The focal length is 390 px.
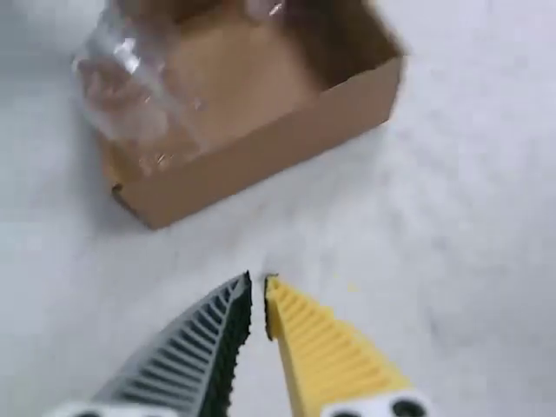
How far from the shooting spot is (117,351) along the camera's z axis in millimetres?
211

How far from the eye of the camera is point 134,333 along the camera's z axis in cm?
21.2

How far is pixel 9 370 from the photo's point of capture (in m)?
0.21

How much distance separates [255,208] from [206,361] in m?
0.14

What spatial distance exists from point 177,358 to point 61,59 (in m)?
0.30

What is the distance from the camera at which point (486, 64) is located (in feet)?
0.76

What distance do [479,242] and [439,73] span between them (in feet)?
0.34

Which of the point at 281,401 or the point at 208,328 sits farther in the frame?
the point at 281,401

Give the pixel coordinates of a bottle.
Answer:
(131,96)

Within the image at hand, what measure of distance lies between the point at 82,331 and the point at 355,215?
0.538ft

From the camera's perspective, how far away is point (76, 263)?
0.769 feet

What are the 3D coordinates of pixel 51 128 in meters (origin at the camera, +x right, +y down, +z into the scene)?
(-0.159, -0.057, 0.274)

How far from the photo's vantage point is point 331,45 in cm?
26.1

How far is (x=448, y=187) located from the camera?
0.21m

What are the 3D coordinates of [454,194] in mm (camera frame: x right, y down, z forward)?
(91, -8, 205)

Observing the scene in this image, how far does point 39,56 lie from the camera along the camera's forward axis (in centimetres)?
30.3

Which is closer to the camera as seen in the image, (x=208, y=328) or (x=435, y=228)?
(x=208, y=328)
